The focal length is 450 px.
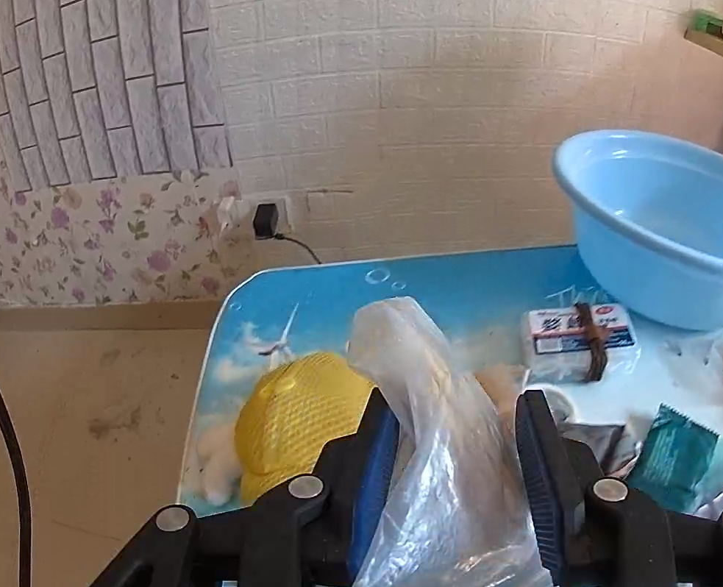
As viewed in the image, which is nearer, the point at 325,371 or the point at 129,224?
the point at 325,371

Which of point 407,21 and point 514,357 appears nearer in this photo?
point 514,357

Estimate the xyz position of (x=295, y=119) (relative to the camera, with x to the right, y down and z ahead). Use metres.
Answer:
(-0.133, -0.318, 0.793)

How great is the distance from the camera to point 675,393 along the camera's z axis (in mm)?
257

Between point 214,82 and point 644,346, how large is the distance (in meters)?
0.801

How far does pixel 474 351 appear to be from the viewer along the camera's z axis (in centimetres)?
31.6

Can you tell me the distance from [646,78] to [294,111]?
0.677m

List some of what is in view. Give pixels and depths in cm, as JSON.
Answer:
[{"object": "plastic bag", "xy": [443, 499], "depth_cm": 10.2}]

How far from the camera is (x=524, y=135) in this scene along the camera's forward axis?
78.1 cm

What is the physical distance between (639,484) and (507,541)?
6.53 inches

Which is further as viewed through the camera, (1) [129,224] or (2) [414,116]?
(1) [129,224]

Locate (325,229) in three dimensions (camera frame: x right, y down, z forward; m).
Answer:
(-0.078, -0.135, 0.952)

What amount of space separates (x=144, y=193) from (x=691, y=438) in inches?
40.49

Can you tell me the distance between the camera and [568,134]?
769 millimetres

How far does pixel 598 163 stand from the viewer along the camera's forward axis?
1.271 feet

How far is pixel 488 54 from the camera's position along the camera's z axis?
0.686m

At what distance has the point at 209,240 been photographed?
38.81 inches

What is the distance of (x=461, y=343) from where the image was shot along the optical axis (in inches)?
12.74
